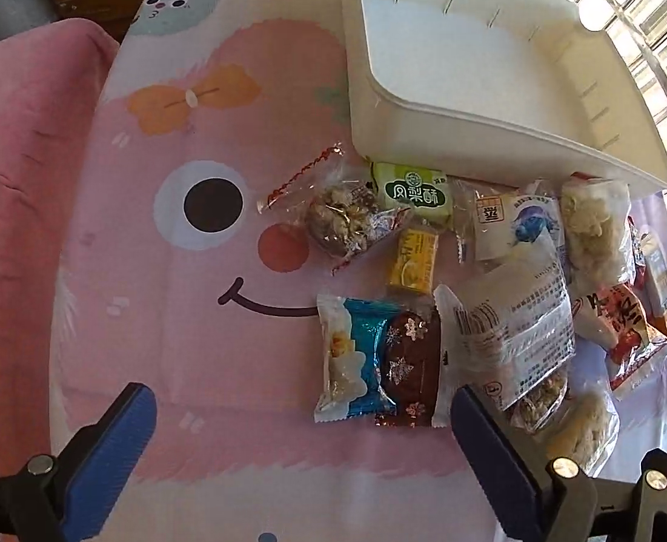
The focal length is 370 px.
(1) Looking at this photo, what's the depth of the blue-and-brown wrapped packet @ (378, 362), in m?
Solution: 0.217
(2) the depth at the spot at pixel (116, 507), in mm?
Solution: 186
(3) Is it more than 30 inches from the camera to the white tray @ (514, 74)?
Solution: no
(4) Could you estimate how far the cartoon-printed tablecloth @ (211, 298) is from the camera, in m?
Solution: 0.232
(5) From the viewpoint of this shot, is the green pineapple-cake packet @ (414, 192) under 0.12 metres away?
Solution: no
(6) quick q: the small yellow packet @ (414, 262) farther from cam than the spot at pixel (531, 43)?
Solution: no
